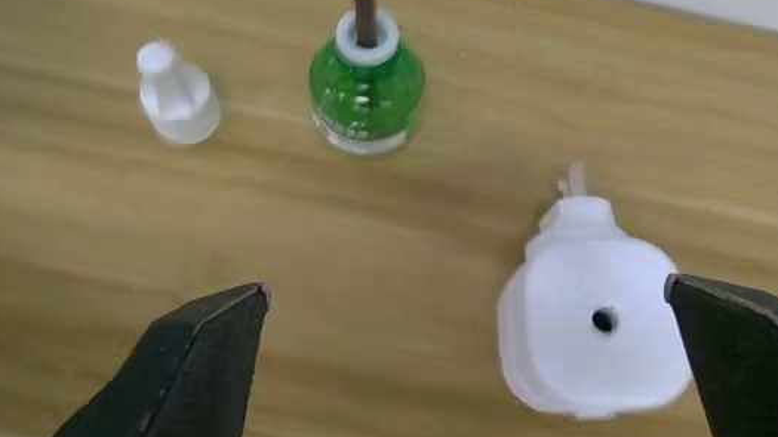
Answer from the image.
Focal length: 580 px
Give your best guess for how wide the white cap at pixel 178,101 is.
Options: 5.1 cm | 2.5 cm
2.5 cm
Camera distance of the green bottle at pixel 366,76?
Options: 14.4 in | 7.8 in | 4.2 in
7.8 in
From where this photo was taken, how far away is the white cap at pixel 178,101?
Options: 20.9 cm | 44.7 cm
20.9 cm
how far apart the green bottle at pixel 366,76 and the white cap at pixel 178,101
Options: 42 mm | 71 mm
71 mm
